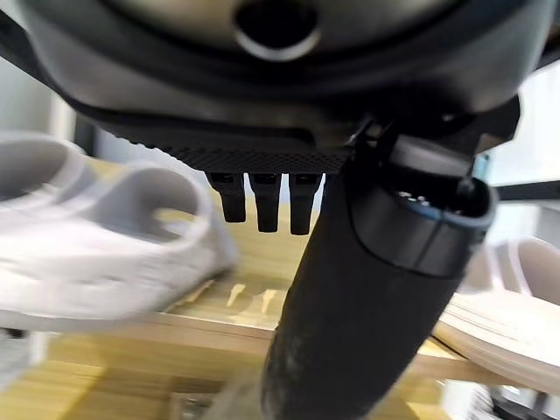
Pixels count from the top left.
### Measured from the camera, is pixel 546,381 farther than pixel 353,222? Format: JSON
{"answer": true}

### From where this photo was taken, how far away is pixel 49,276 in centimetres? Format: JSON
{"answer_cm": 11}

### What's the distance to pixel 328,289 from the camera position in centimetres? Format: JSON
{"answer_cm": 7}

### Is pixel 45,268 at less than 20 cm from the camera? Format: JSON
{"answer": true}

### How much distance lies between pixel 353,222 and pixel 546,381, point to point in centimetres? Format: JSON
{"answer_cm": 20}

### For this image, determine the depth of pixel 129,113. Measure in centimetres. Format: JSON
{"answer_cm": 5}

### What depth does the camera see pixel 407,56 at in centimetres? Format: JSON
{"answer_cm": 4}

